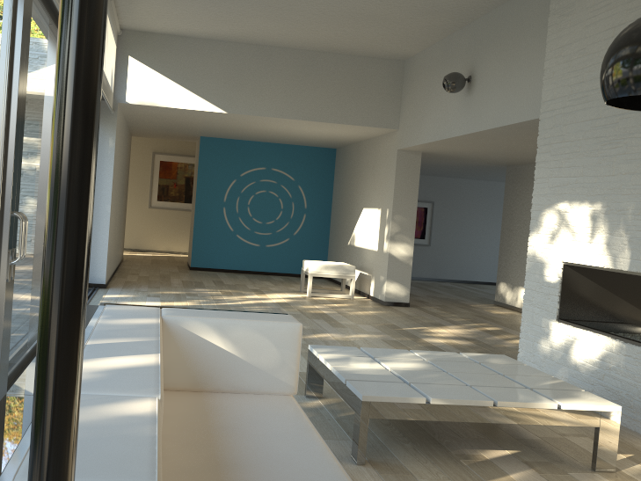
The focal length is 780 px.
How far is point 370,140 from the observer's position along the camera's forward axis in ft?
36.1

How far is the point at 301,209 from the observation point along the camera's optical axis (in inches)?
513

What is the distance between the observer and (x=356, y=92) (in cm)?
961

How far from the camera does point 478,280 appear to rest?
1490 cm

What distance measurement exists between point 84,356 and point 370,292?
8570 millimetres

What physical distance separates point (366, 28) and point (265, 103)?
1736 mm

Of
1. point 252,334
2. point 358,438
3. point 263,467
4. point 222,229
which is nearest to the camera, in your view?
point 263,467

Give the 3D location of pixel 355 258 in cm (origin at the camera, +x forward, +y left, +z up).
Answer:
(1135, -51, -27)

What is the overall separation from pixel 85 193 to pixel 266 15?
7847mm

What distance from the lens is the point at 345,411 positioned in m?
4.30

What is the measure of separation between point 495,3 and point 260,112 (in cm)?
334

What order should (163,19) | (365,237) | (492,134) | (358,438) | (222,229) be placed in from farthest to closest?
(222,229)
(365,237)
(163,19)
(492,134)
(358,438)

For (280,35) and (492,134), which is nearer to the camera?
(492,134)

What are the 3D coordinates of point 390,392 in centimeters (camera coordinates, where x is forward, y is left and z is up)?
(349, -31, -68)

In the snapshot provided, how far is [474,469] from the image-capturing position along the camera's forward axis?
3495mm

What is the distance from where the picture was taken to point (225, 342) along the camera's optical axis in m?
2.91

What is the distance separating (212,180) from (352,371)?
9.18 meters

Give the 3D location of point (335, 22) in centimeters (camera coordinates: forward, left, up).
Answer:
(803, -15, 224)

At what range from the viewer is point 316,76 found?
31.2 feet

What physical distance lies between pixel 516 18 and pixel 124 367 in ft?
18.7

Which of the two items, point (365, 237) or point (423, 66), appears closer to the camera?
point (423, 66)

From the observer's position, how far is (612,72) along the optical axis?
1716mm

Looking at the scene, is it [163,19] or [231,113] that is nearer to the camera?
[163,19]
